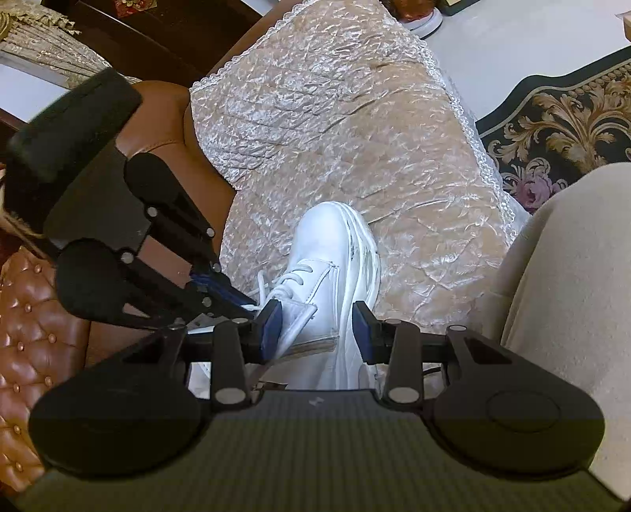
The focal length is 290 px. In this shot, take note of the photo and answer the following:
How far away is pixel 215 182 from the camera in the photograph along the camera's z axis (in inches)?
28.68

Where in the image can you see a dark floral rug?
(560, 130)

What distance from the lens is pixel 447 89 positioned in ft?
1.395

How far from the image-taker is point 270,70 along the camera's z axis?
552 millimetres

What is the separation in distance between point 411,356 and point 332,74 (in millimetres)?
573

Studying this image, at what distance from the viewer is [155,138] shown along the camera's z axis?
70.6 cm

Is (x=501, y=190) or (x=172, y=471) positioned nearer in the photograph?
(x=172, y=471)

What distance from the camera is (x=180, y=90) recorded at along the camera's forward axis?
34.14 inches

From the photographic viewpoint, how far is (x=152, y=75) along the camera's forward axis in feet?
5.098

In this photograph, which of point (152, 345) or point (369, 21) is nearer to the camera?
point (152, 345)

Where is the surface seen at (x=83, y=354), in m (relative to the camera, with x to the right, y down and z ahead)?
(-0.498, 0.221, 0.444)

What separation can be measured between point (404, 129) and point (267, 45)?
415mm

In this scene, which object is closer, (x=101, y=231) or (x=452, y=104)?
(x=101, y=231)

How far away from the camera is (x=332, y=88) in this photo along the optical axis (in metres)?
0.525

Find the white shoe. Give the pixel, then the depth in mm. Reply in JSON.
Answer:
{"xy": [335, 252], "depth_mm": 280}

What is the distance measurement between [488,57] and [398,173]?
2.992ft

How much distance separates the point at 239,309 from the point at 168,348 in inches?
5.22

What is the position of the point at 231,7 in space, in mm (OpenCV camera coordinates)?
(-535, -1490, 1289)

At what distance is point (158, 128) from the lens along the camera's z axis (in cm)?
72.5
